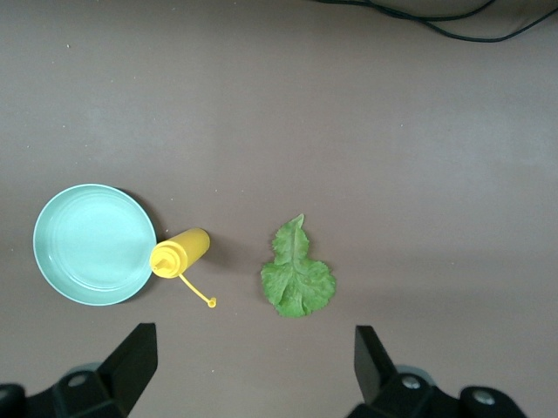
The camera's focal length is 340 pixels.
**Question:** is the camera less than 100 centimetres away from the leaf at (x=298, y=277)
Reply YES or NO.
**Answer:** YES

